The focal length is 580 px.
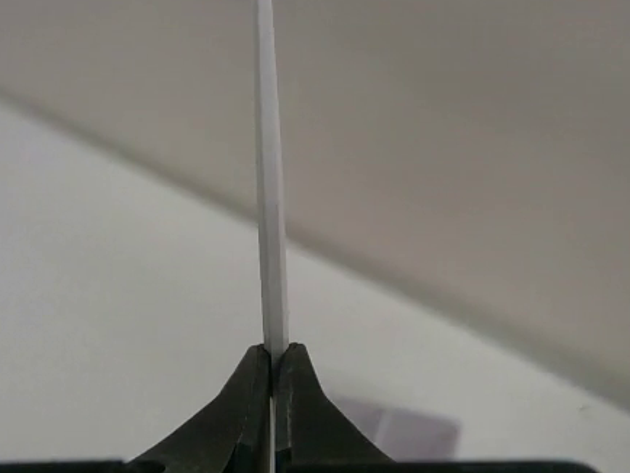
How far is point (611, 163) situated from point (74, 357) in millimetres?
459

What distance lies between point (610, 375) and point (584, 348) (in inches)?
1.88

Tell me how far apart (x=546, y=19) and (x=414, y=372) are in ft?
1.060

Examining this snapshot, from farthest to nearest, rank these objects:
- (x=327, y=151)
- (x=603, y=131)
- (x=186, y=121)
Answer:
1. (x=186, y=121)
2. (x=327, y=151)
3. (x=603, y=131)

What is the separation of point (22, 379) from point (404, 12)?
1.355 ft

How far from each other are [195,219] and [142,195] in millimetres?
62

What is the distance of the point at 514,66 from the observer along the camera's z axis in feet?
1.375

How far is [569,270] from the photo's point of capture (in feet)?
1.715

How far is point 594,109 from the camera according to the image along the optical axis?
418 mm

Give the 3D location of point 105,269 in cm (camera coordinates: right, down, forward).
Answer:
(-20.0, 3.1, 54.1)

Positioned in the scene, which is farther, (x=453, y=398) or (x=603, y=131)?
(x=453, y=398)

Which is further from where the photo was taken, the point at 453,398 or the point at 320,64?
the point at 453,398

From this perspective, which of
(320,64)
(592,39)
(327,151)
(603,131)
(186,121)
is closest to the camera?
(592,39)

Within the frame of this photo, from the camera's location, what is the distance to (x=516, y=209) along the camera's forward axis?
50.0 cm

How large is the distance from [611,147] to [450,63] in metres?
0.134

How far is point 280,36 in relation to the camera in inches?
18.64

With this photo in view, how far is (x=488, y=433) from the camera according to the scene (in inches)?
20.88

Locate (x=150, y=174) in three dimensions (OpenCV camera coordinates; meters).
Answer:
(-0.180, -0.067, 0.629)

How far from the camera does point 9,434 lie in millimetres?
427

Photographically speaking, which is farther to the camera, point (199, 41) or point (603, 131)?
point (199, 41)

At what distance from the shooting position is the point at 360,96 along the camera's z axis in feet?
1.587

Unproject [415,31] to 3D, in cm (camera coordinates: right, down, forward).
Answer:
(7.3, -14.8, 43.0)

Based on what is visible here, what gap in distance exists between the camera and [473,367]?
57.3 centimetres
